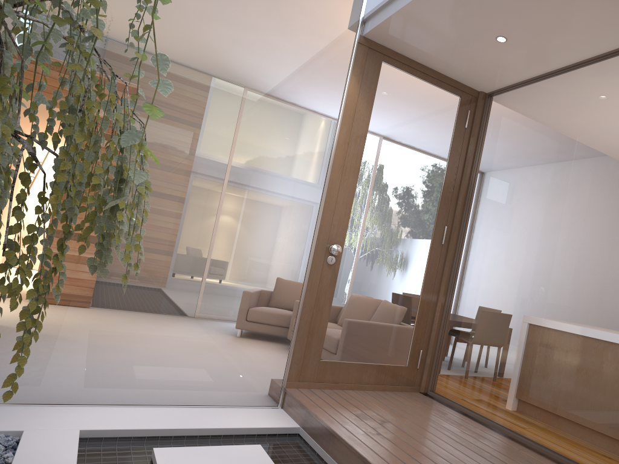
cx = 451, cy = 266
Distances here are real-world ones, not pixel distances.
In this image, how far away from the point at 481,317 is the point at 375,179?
4.17 ft

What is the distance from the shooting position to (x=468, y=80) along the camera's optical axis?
3.95m

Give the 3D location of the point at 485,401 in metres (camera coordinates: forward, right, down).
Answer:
(3.48, 0.24, 0.92)

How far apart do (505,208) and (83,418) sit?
2.78m

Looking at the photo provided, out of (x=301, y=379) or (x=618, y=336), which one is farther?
(x=301, y=379)

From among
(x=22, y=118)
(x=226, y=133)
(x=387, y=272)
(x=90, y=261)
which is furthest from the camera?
(x=387, y=272)

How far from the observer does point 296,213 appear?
11.1 feet

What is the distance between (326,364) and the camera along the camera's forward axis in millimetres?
3565

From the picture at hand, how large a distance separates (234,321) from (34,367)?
0.99m

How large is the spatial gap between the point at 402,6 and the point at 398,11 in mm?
63

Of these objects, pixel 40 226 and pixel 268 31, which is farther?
pixel 268 31

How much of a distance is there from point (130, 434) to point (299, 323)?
3.72 ft

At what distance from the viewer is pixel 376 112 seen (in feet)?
12.0

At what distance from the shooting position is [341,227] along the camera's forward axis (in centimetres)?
355

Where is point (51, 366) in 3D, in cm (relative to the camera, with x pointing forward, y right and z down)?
(269, -211, 53)

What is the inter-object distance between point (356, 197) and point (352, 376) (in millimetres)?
1294

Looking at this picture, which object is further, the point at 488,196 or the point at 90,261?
the point at 488,196

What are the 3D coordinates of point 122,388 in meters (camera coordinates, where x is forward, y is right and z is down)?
(2.88, -1.86, 0.69)

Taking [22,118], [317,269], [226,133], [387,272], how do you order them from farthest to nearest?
[387,272] → [317,269] → [226,133] → [22,118]

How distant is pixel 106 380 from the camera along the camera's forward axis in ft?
9.30

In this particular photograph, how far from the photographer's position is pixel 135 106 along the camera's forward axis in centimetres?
130

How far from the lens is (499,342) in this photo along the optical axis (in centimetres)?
348

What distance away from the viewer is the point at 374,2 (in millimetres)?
3560
